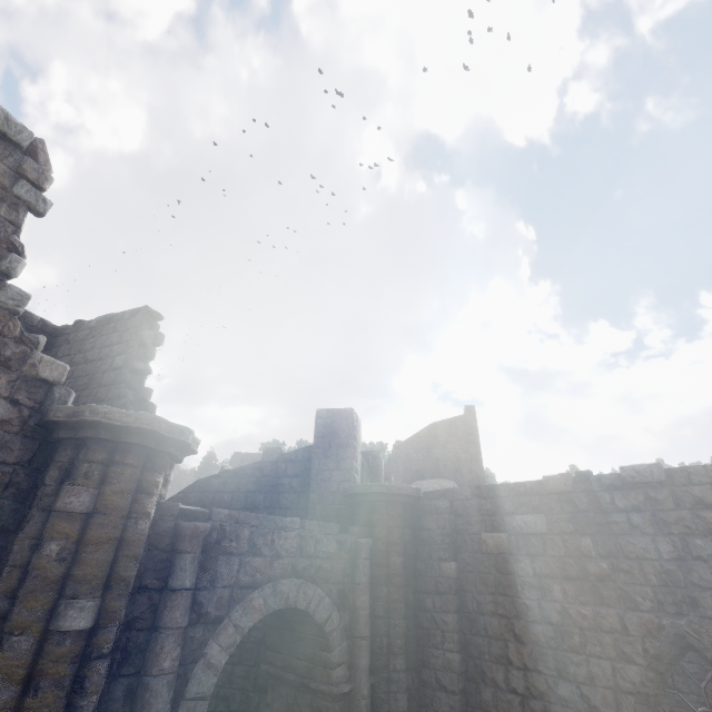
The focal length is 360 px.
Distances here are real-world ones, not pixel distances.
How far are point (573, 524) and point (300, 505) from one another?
7276 millimetres

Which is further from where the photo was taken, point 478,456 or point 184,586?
point 478,456

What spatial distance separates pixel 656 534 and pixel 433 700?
5.98m

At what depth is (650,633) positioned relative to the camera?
623 cm

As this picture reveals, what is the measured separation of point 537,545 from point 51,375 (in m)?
9.99

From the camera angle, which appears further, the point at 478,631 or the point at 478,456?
the point at 478,456

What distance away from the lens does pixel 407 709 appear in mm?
7852

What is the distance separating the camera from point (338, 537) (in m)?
8.52

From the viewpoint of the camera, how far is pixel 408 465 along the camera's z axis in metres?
42.6

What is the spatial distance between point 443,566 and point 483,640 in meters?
1.59

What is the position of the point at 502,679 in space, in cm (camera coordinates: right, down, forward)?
(307, 678, 747)

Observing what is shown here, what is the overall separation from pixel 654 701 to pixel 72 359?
1461 centimetres

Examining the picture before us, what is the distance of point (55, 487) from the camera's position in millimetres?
4980

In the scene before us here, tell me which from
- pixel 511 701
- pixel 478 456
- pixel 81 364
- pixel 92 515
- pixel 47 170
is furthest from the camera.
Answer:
pixel 478 456

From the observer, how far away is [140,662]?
5082 millimetres

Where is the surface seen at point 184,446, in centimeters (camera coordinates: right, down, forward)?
(-296, 156, 612)

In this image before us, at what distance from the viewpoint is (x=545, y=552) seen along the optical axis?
7797 mm

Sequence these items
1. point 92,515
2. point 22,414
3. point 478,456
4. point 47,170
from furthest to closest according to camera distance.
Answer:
point 478,456 > point 47,170 > point 22,414 > point 92,515

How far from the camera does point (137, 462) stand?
5.43 meters

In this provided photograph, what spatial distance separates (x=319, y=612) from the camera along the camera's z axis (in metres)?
7.42

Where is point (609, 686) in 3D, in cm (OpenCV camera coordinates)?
(449, 588, 632)

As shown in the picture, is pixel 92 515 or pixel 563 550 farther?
pixel 563 550

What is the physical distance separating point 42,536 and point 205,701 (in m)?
3.52
